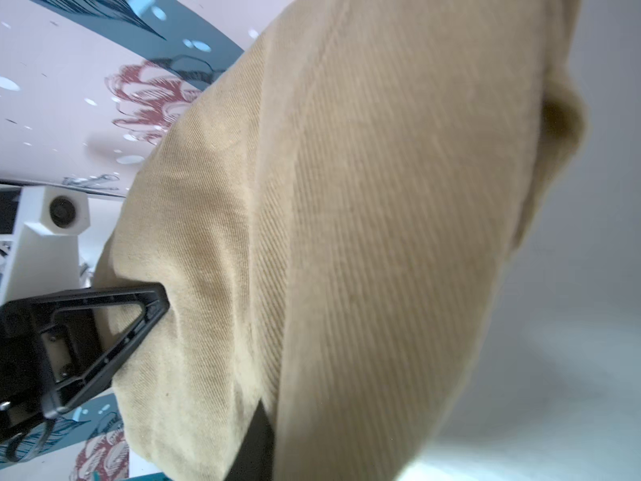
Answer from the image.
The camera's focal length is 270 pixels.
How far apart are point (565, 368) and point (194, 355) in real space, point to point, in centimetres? 16.1 cm
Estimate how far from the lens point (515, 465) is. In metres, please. 0.117 m
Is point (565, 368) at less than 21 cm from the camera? yep
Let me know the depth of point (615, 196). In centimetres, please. 10.1 cm
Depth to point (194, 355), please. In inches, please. 5.4 in
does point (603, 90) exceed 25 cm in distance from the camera nope
